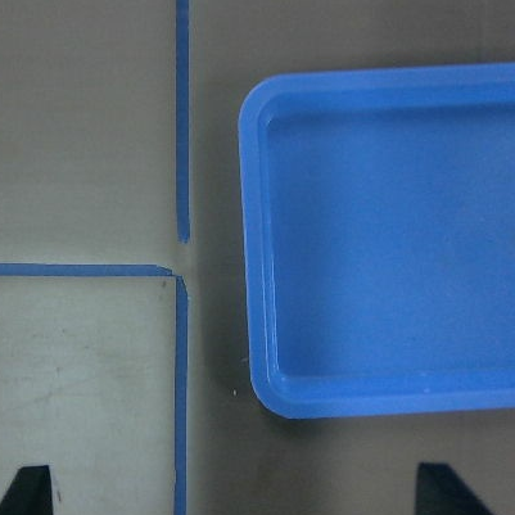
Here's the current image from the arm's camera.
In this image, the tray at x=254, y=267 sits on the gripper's right.
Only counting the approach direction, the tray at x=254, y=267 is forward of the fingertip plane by 12 in.
